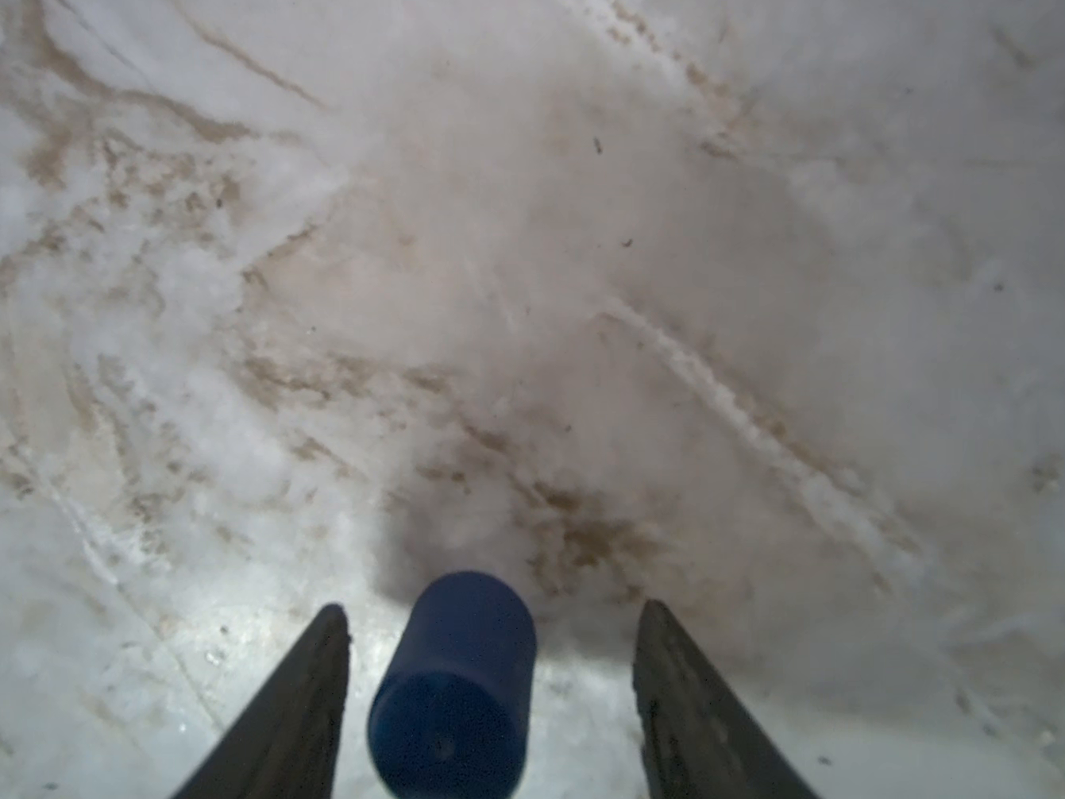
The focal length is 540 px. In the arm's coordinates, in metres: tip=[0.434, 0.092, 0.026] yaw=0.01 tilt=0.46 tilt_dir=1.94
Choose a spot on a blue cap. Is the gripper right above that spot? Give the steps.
Blue cap: pixel (452, 687)
Where the gripper would land: (487, 631)
Gap right in the image ≈ -0.002 m
Gap up in the image ≈ 0.001 m
Image right, in the arm's axes = (cos(yaw), sin(yaw)) = (cos(0.01), sin(0.01)) = (1.000, 0.010)
Image up, in the arm's axes = (-sin(yaw), cos(yaw)) = (-0.010, 1.000)
Move = gap right × image right + gap up × image up = -0.002 × (1.000, 0.010) + 0.001 × (-0.010, 1.000) = (-0.002, 0.001) m
Goal = tip + move = (0.434, 0.092) + (-0.002, 0.001) = (0.432, 0.093) m
Length of the move = √((-0.002)² + 0.001²) = 0.002 m
Lined up (within 0.02 m)? 0.002 < 0.02, so yes
